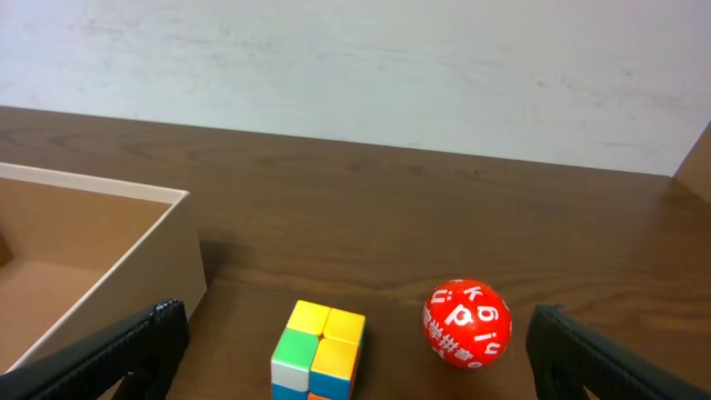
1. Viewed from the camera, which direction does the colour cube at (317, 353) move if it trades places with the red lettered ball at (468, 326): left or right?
right
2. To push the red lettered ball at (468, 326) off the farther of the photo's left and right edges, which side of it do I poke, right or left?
right
